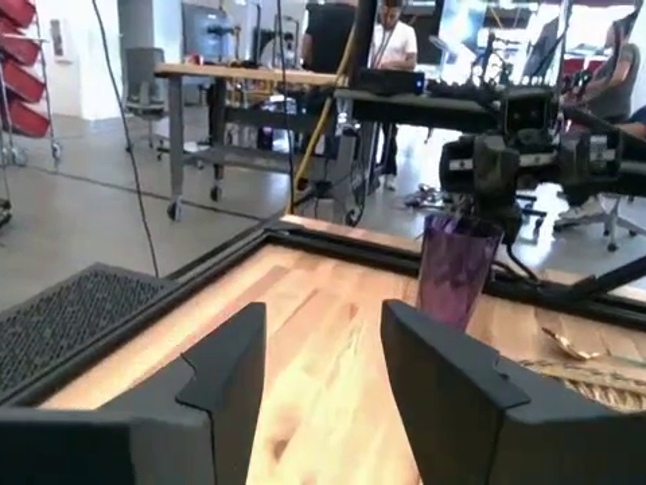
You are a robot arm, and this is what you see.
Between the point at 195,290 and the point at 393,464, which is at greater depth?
the point at 195,290
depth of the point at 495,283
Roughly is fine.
0.7 meters
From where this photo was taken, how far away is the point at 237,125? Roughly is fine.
3.6 meters
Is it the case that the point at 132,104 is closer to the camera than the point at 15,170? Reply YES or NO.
NO
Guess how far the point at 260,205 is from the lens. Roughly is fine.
3.5 meters
